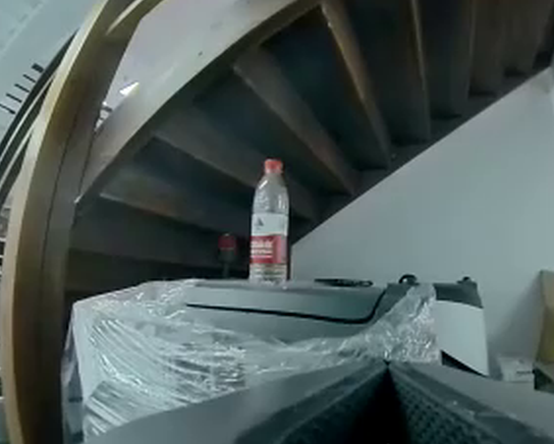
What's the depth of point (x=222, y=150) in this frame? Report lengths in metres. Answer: About 1.04 m from the camera.
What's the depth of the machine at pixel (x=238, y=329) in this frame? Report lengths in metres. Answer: About 0.38 m from the camera.
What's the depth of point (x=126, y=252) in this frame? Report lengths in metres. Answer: About 1.17 m from the camera.
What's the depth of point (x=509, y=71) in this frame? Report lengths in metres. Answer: About 1.27 m from the camera.
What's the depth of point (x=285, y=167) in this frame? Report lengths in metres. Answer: About 1.39 m from the camera.
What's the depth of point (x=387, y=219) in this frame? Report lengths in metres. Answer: About 1.59 m from the camera.
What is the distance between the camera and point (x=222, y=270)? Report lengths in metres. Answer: I'd estimate 1.29 m.
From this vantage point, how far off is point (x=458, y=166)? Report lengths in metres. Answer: About 1.44 m from the camera.
